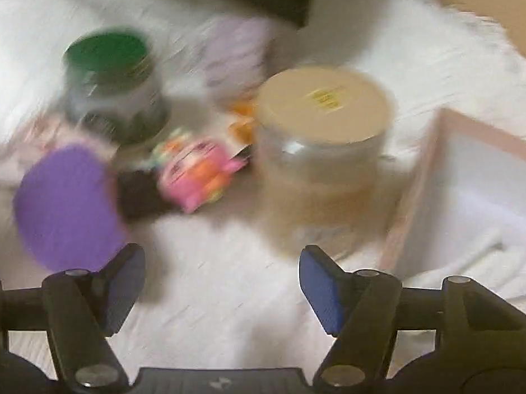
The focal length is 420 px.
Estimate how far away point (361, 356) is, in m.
0.06
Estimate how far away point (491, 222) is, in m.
0.27
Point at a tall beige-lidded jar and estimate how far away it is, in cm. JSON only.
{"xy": [322, 121], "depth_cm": 19.9}
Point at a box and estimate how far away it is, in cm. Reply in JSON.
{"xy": [478, 179], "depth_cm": 27.9}
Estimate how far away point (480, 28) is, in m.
0.30
